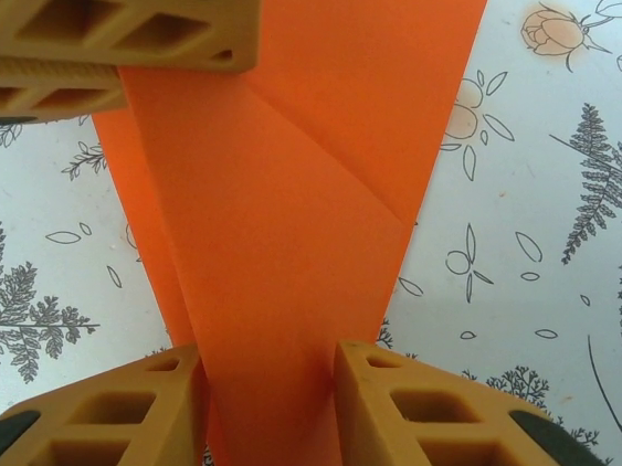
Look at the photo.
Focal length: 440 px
Check whether the end effector's approach axis comes within 1 centimetre of the paper at x=280, y=219.
(1) No
(2) Yes
(1) No

Depth reading at the paper at x=280, y=219?
(1) 5 centimetres
(2) 10 centimetres
(2) 10 centimetres

